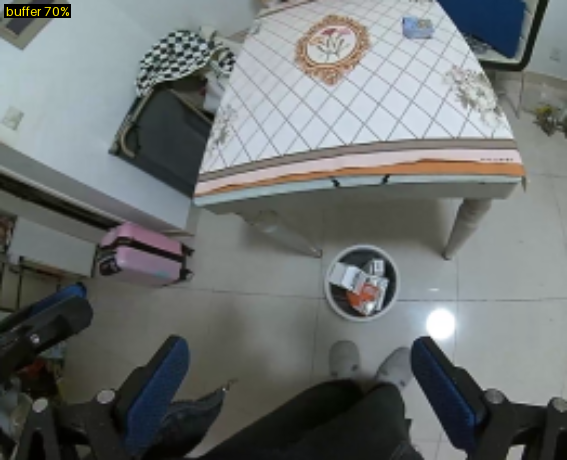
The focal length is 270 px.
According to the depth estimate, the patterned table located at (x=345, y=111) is 50.0 cm from the camera.
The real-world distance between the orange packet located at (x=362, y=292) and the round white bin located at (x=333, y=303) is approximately 10.1 cm.
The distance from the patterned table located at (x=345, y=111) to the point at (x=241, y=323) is 104.7 cm.
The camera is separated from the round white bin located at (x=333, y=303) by 83.2 cm.
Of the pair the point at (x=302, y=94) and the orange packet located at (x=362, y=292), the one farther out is the orange packet located at (x=362, y=292).
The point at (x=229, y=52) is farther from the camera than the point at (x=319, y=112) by 60.5 cm.
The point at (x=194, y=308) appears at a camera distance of 137.5 cm.
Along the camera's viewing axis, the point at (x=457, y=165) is 37.1 cm out.
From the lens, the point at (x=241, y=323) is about 122.7 cm away.
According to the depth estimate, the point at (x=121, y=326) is 163.4 cm from the camera.
